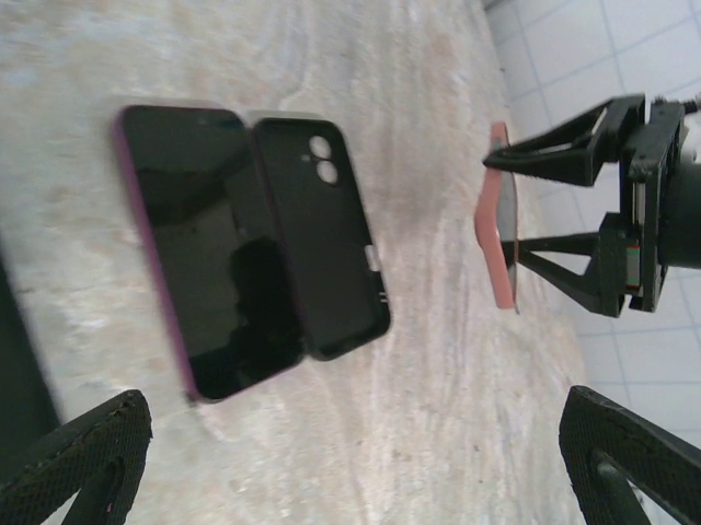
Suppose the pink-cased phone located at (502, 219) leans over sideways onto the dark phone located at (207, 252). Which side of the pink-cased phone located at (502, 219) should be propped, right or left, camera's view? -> Left.
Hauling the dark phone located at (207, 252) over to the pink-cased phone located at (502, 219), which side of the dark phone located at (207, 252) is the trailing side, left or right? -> Left.
